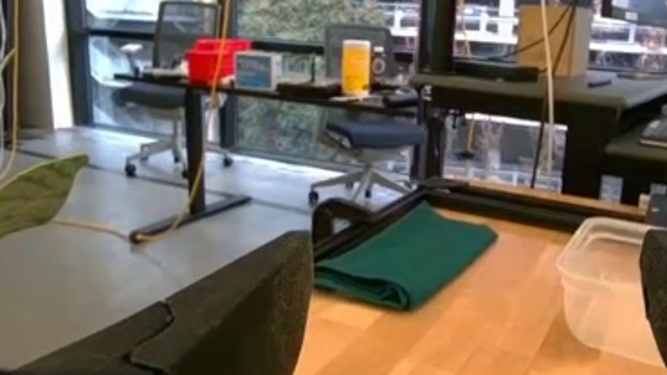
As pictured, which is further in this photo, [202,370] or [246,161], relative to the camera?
[246,161]

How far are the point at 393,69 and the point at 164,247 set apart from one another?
1.374 m

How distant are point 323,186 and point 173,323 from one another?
3.610m

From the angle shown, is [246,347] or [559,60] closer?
[246,347]

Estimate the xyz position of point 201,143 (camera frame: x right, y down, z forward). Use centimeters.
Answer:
(-67.3, -23.3, 317.5)

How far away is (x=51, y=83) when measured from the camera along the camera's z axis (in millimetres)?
4485

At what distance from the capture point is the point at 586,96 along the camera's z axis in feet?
3.270

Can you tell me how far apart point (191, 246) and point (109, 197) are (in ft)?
2.952

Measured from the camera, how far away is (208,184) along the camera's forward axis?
375.9cm

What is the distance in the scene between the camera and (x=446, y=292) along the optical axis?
1.905 ft

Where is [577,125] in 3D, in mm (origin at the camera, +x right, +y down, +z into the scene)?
(442, -112, 1001)

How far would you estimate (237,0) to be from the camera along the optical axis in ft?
12.848

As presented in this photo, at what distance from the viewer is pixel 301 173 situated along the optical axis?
387.0 cm

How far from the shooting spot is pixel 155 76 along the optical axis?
2.791 meters

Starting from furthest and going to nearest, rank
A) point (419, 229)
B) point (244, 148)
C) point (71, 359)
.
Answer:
point (244, 148)
point (419, 229)
point (71, 359)

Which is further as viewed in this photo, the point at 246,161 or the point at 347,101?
the point at 246,161

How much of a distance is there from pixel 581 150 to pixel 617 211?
0.879 feet

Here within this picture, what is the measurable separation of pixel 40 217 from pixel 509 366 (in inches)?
14.39

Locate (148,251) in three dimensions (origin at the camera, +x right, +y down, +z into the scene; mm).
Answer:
(-828, 289, 2852)

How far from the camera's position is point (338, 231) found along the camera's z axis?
0.737 m

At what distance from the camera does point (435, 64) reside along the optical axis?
1.235m

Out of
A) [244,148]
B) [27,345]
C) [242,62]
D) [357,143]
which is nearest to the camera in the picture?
[27,345]

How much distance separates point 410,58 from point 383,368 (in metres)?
3.132
